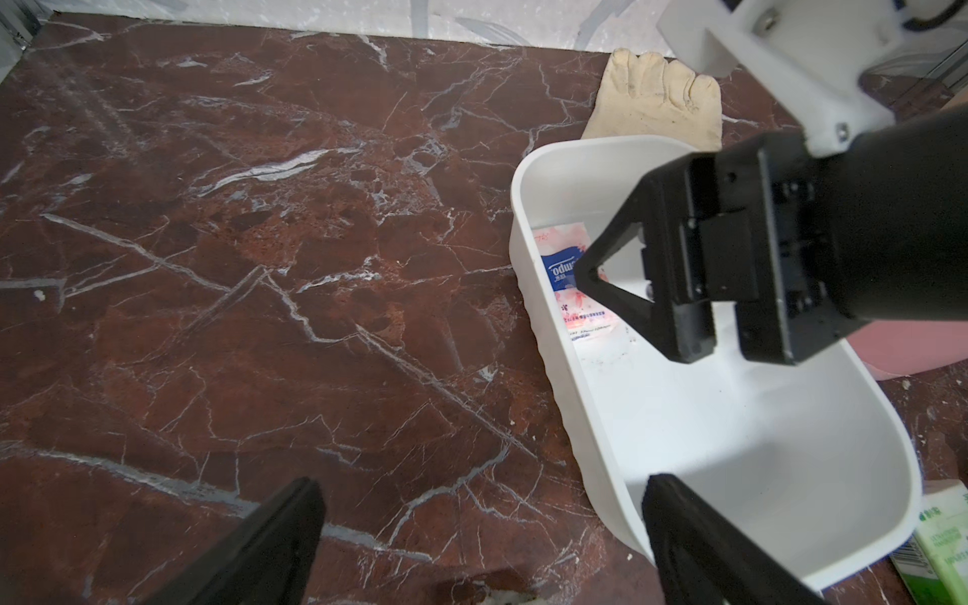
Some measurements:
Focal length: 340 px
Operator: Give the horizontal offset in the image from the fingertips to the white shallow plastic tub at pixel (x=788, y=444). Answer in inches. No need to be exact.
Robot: Right by 8 in
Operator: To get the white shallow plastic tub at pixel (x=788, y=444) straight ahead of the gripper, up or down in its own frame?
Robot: Down
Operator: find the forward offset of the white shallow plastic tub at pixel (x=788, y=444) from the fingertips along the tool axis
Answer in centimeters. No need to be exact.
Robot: 9 cm
